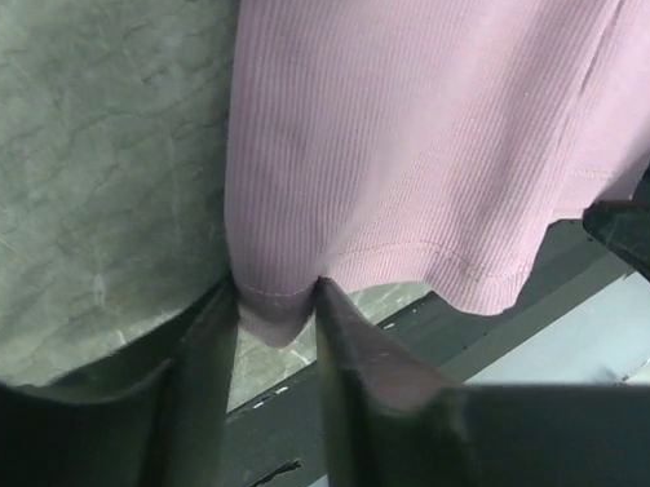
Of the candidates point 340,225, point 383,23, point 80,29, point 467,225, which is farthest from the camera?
point 467,225

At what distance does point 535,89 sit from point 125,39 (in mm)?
103

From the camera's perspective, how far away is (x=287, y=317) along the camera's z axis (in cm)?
14.4

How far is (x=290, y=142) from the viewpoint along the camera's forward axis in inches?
4.36

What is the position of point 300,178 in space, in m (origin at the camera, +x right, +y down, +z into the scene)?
(-0.006, -0.015, 0.118)

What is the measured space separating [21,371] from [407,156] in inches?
4.63

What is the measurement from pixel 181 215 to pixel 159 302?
3.1cm

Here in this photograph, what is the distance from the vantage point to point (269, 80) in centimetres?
10.1

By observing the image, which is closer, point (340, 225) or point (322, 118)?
point (322, 118)

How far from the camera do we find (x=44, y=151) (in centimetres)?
9.4

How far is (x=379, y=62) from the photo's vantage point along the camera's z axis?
4.33 inches

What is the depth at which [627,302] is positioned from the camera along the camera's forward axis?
1.337 ft

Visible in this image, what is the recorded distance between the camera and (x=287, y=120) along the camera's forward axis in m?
0.107

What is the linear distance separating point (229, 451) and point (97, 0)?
189 millimetres

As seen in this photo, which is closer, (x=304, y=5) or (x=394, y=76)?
(x=304, y=5)

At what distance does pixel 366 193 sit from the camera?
0.133 meters

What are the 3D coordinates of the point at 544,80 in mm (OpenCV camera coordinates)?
(57, -43, 134)

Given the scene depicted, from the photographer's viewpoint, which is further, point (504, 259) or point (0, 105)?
point (504, 259)

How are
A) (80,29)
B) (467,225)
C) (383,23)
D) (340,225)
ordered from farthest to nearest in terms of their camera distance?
(467,225)
(340,225)
(383,23)
(80,29)

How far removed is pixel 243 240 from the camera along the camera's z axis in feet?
0.413

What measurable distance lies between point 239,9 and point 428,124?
5.9 centimetres

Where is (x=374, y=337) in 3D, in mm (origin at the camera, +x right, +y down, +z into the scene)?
(9, 18, 99)

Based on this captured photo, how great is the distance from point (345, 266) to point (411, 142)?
4.2 centimetres
